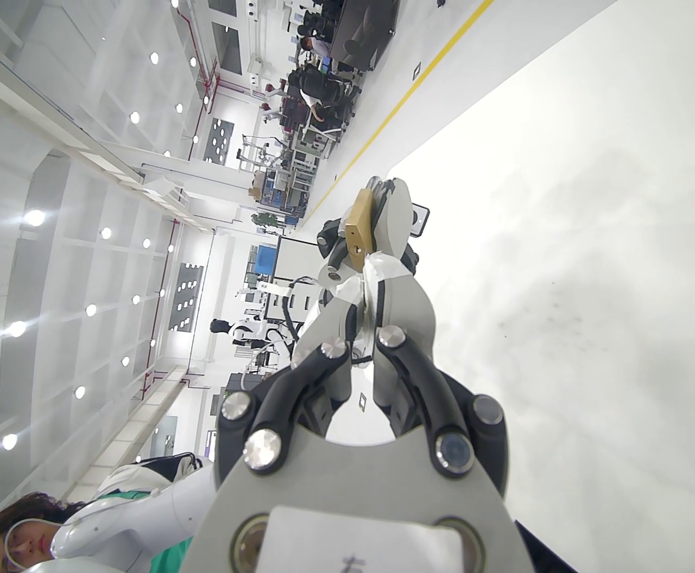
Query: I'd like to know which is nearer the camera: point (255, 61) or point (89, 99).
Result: point (89, 99)
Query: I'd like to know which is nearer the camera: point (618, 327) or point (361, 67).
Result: point (618, 327)
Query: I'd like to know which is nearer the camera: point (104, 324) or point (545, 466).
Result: point (545, 466)
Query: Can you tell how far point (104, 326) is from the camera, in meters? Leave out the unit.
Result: 4.19
